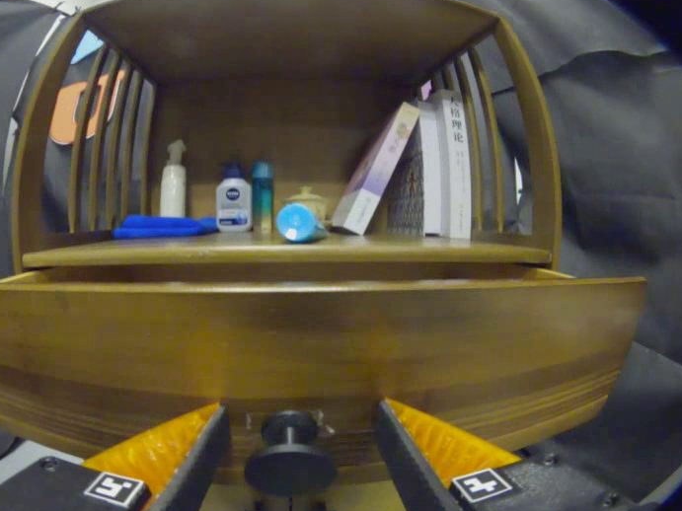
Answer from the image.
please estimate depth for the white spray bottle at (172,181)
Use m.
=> Depth: 0.47 m.
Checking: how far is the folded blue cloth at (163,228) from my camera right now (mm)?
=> Roughly 393 mm.
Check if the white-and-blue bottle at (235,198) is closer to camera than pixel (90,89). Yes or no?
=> no
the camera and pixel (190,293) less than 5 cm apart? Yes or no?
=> no
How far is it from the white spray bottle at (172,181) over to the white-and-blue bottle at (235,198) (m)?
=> 0.12 m or so.
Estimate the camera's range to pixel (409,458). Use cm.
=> Its depth is about 9 cm.
